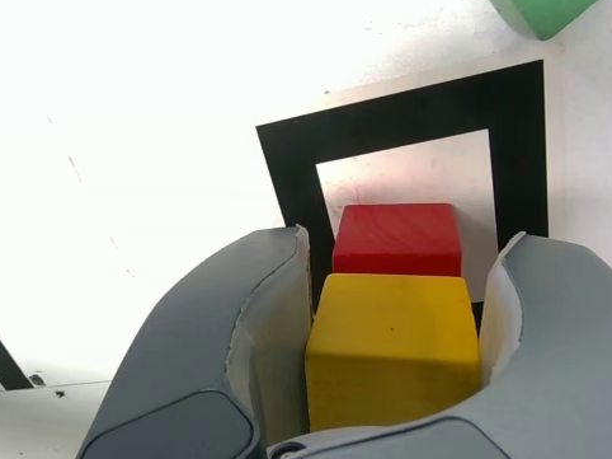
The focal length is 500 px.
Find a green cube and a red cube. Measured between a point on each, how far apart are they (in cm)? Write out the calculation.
Green cube: pixel (537, 3), depth ≈ 11.4 cm
Red cube: pixel (385, 239), depth ≈ 16.2 cm
Difference across the image ≈ 5.9 cm
Depth difference = 16.2 - 11.4 = 4.8 cm
Distance = √(difference across the image² + depth difference²) = √(5.9² + 4.8²) = 7.6 cm
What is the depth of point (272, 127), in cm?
17.9
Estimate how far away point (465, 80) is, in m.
0.161
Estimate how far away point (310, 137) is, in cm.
17.9
